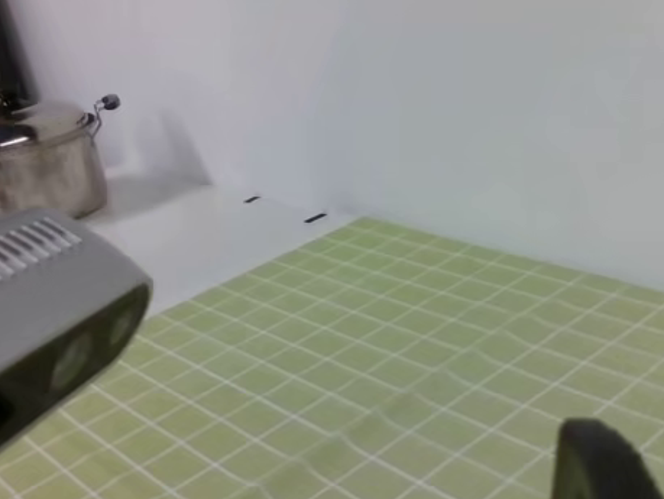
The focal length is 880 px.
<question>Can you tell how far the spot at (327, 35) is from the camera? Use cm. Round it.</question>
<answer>around 105cm</answer>
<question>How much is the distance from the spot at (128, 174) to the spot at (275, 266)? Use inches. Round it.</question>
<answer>around 22in</answer>
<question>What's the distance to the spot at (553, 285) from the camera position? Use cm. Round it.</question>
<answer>around 86cm</answer>
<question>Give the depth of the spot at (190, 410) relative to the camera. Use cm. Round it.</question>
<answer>around 73cm</answer>
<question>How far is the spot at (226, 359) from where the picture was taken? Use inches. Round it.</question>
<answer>around 32in</answer>
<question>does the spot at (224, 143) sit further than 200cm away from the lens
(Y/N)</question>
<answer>N</answer>
